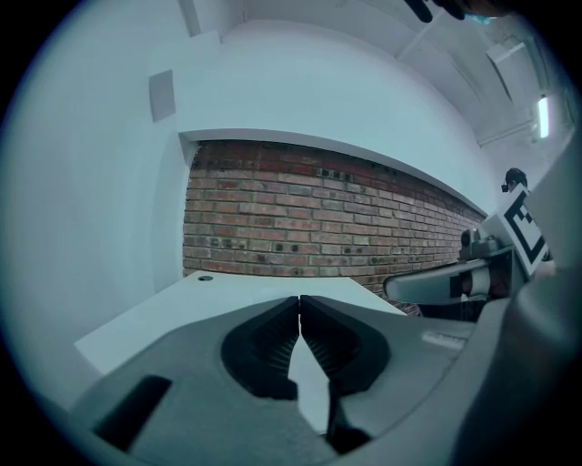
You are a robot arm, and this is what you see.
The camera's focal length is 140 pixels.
(1) Need depth of the spot at (319, 221) from the camera.
Solution: 69.6 cm
(2) Find the distance between the spot at (352, 210) and the camera.
Solution: 72.3 cm
(3) Compute the depth of the spot at (226, 220) in camera coordinates.
Solution: 63.2 cm
(4) how far away is the spot at (274, 216) from the camera in this shot
Solution: 66.5 cm
(5) Estimate depth: the spot at (186, 195).
Solution: 60.1 cm
